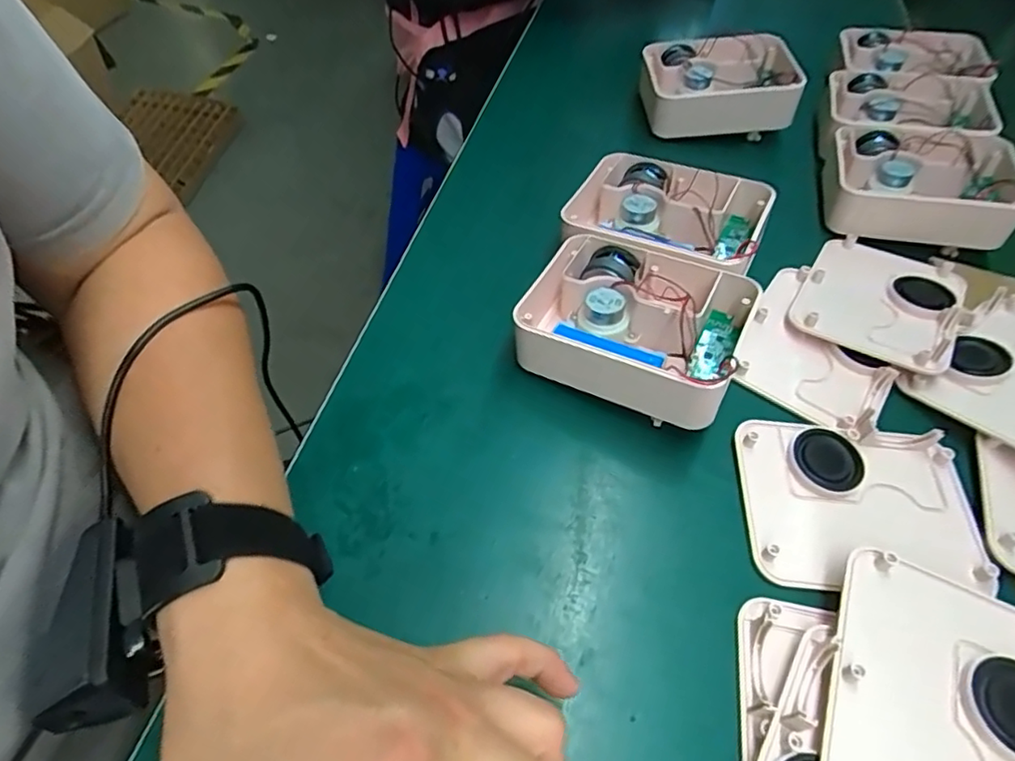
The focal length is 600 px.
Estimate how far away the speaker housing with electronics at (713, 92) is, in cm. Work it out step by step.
Edge pixels: (639, 88), (807, 81)
Real span ~ 15.5 cm
Apparent span = sqrt((807 - 639)**2 + (88 - 81)**2) = 168 px
Depth = focal length * real span / apparent span = 600 * 15.5 / 168 = 55.4 cm
